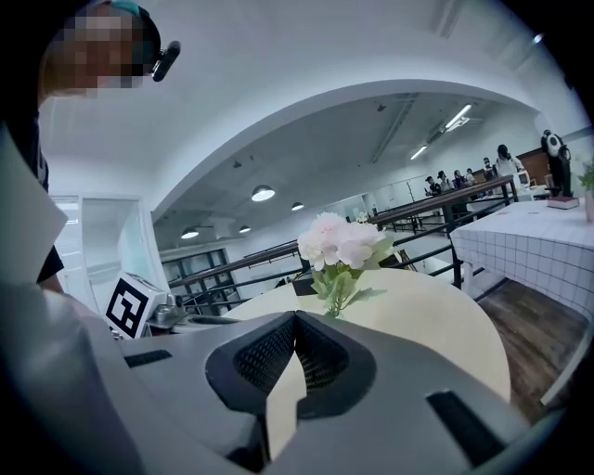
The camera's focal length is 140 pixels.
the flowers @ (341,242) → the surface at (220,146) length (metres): 1.59
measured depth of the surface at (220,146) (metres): 1.15
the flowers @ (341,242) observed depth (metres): 0.17
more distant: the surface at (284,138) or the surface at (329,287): surface at (284,138)
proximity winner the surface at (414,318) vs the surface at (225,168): surface at (414,318)
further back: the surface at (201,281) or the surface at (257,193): surface at (257,193)
